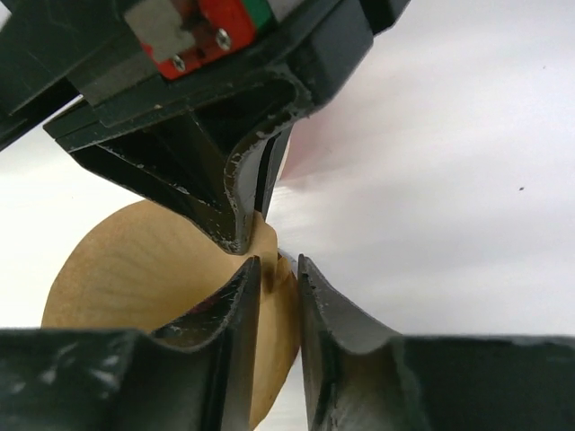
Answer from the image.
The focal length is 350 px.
Question: Any idea how far pixel (55, 357) is from pixel (296, 204)?
1) 23.3 inches
2) 7.8 inches
3) 16.2 inches
4) 11.3 inches
Answer: 4

Question: how far past pixel (163, 111) is pixel (515, 117), depth-wise
1) 9.5 inches
2) 5.7 inches
Answer: 1

Question: Determine whether pixel (55, 357) is positioned farther from the camera than pixel (296, 204).
1) No
2) Yes
Answer: 1

Question: What's the distance to pixel (422, 202) from the camera position?
1) 11.9 inches
2) 5.8 inches
3) 4.0 inches
4) 8.3 inches
Answer: 1

Question: I'm checking: pixel (443, 118) further than 8 inches from the camera?
1) No
2) Yes
Answer: 2

Question: What's the as-the-crow-flies distance from pixel (485, 266) to pixel (515, 117)?
1) 5.4 inches
2) 8.7 inches
Answer: 1

